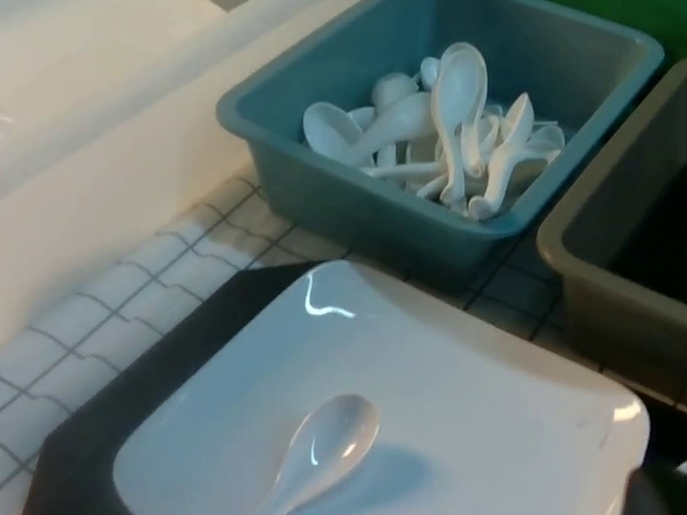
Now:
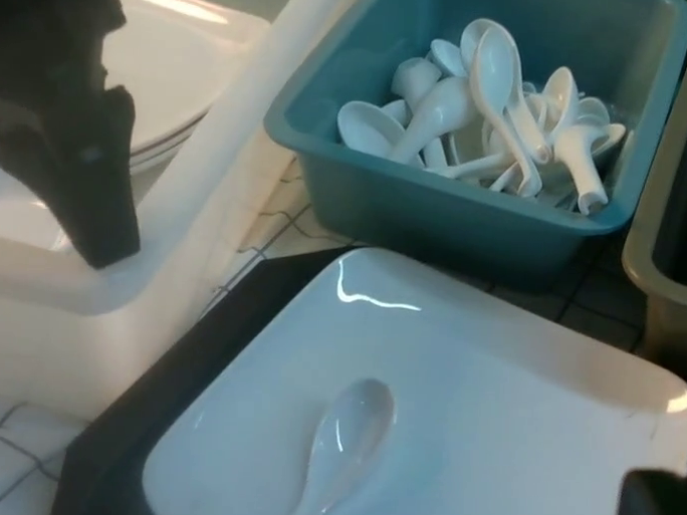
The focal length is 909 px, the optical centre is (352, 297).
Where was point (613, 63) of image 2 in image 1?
[586, 95]
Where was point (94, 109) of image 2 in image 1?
moved
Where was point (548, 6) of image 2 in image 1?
[529, 34]
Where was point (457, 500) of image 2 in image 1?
[432, 510]
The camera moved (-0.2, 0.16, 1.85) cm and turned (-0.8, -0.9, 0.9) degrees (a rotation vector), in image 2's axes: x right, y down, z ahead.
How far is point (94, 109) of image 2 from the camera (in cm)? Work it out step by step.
Same point in image 1: it moved, so can't triangulate
Depth ≈ 33.9 cm
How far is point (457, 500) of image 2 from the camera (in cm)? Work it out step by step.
Same point in image 1: (432, 510)
Lens distortion: small
Without the rotation = (432, 510) rotated by (0.8, 0.9, -0.9) degrees = (449, 496)
Disparity in x = 449 - 457 = -8 px, too small to triangulate
Depth ≈ 48.6 cm
